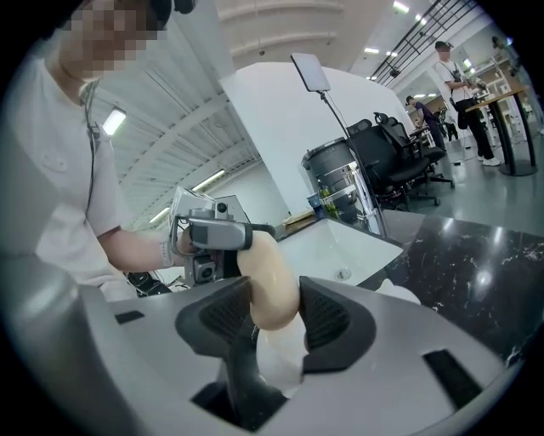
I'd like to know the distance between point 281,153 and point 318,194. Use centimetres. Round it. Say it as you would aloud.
sixty-six centimetres
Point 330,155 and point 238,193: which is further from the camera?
point 238,193
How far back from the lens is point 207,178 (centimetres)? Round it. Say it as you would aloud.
three hundred fifty-one centimetres
